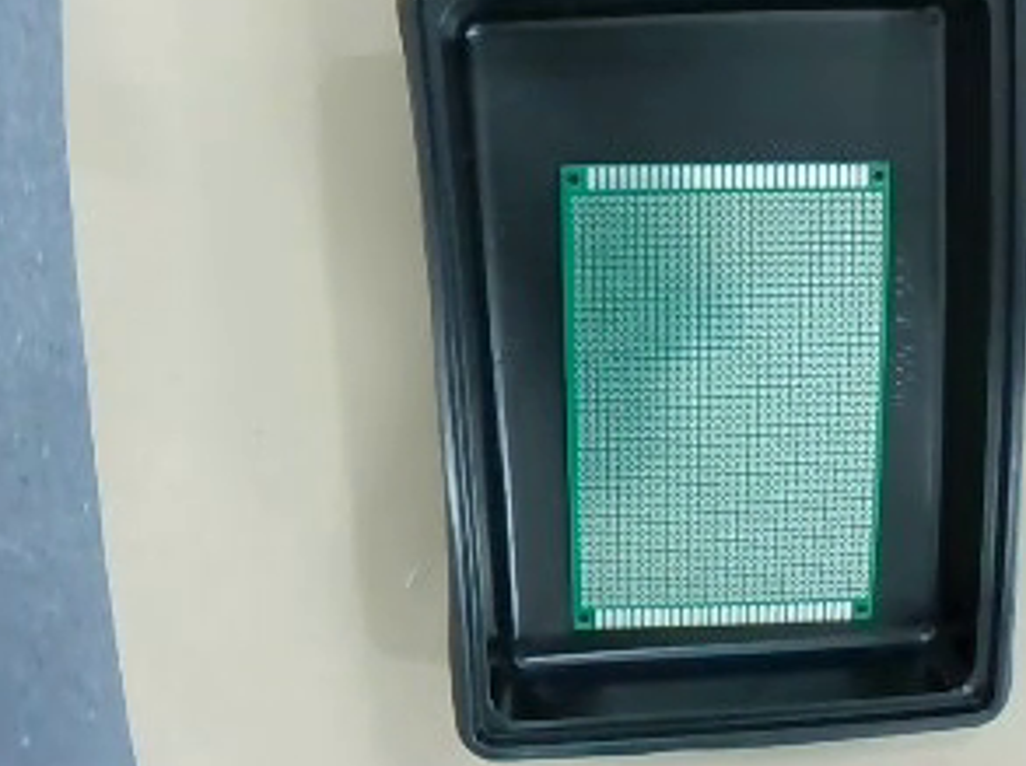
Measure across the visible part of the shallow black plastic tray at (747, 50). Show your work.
True span ≈ 13.4 cm
Edges: (438, 357), (1022, 328)
Span in pixels = √((1022 - 438)² + (357 - 328)²) = 585 px
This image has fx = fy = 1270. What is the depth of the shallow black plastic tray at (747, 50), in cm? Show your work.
Distance = focal length · true span / span in pixels = 1270 · 13.4 / 585 = 29.1 cm
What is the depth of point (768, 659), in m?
0.326
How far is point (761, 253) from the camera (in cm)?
29.9
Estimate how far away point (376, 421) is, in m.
0.316
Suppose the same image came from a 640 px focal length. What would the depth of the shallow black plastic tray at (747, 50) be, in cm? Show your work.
Distance = focal length · true span / span in pixels = 640 · 13.4 / 585 = 14.7 cm
